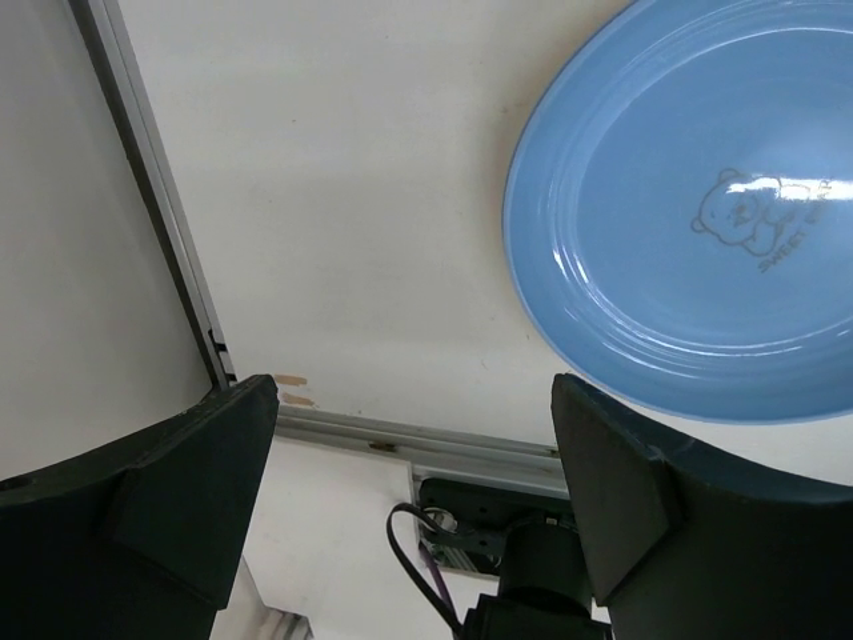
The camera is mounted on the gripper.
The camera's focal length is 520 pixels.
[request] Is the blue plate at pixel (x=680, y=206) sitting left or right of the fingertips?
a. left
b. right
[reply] b. right
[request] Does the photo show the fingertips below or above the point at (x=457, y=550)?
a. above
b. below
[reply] a. above
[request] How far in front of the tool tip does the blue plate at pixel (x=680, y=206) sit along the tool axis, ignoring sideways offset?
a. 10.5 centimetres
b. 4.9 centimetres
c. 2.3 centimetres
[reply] a. 10.5 centimetres
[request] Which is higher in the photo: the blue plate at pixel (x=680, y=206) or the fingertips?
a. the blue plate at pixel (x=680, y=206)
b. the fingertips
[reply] a. the blue plate at pixel (x=680, y=206)
